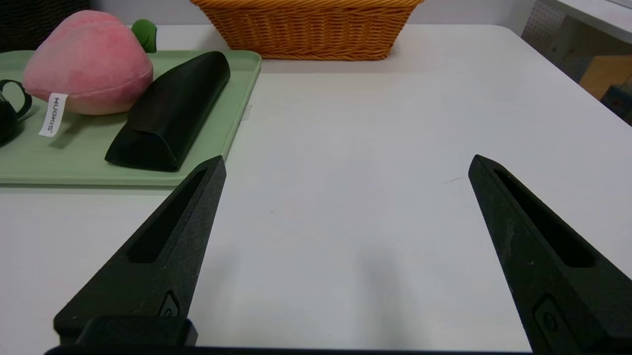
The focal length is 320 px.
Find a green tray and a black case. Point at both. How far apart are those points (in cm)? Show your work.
Green tray: pixel (208, 148), depth ≈ 29.6 cm
Black case: pixel (171, 111), depth ≈ 27.8 cm
Difference across the image ≈ 4.0 cm
Depth difference = 29.6 - 27.8 = 1.8 cm
Straight-line distance = √(difference across the image² + depth difference²) = √(4.0² + 1.8²) = 4.4 cm
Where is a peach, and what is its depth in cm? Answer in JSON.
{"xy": [88, 74], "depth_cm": 28.2}
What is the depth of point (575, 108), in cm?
34.6
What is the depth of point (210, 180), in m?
0.102
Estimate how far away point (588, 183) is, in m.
0.258
